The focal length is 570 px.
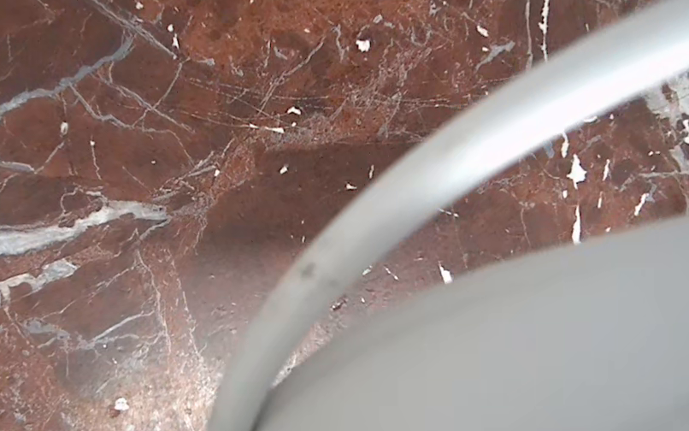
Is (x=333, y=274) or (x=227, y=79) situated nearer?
(x=333, y=274)

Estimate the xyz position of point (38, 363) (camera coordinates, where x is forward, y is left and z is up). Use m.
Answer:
(0.235, 0.136, -0.062)

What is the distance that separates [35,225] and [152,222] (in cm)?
5.0

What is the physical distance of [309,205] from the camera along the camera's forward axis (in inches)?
10.62

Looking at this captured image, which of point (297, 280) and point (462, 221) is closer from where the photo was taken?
point (297, 280)

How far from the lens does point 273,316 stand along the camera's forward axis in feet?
0.24

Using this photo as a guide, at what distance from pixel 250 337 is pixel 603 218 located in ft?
0.94

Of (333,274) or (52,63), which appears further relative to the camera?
(52,63)

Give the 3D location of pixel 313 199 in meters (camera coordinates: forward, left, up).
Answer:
(0.270, 0.017, 0.007)

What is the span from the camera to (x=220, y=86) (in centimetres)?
24.8

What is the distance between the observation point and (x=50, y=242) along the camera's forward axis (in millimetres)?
230

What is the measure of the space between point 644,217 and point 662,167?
26 millimetres

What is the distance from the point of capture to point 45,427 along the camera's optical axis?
23.9 cm

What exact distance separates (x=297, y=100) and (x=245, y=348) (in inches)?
7.70

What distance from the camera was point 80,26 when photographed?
0.734ft

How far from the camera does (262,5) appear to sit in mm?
250

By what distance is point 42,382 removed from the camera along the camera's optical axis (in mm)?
236

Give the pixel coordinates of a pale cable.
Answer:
(434,156)
